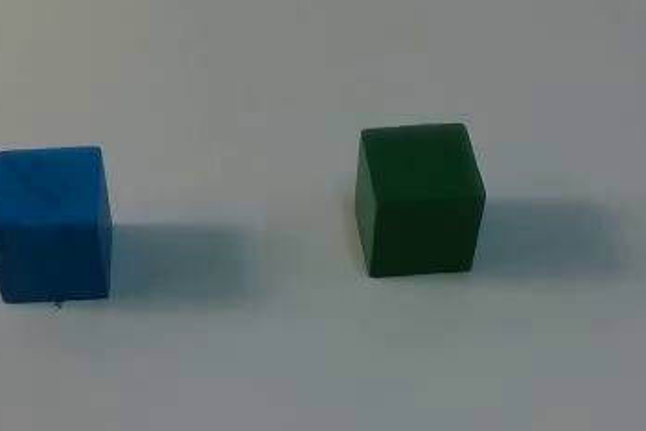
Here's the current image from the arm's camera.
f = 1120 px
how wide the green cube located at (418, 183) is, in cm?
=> 6.2 cm
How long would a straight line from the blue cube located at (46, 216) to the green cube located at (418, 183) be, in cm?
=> 16.3 cm
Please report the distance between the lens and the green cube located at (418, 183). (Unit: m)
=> 0.494 m
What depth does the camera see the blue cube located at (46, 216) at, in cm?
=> 48.2 cm
